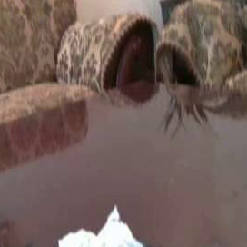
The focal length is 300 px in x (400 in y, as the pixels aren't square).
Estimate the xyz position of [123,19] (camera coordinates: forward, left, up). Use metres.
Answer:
(1.399, 0.006, 0.351)

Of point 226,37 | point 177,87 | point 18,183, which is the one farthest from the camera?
point 226,37

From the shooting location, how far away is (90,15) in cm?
224.5

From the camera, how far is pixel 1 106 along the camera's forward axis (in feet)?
4.167

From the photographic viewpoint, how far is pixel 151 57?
59.44 inches

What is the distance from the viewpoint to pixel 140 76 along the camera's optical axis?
1.474 meters

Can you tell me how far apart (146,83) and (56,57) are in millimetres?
931

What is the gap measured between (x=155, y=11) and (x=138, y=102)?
186.9 centimetres

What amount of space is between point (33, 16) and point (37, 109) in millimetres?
684

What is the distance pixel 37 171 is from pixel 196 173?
26.8cm

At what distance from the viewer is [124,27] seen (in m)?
1.370

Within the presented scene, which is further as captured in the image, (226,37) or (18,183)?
(226,37)

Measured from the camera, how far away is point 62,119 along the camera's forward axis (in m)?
0.783

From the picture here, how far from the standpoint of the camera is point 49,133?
2.243ft

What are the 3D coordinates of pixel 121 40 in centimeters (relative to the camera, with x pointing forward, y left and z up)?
(137.0, 1.7, 27.6)

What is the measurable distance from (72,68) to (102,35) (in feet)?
0.870

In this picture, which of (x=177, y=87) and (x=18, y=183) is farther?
(x=177, y=87)

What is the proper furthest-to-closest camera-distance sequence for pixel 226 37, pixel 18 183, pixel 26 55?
pixel 26 55 > pixel 226 37 > pixel 18 183

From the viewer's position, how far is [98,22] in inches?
60.17

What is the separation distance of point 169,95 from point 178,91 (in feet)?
0.120

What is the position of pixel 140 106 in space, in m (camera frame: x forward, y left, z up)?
(0.784, -0.039, 0.031)

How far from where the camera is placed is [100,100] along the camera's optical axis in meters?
0.896
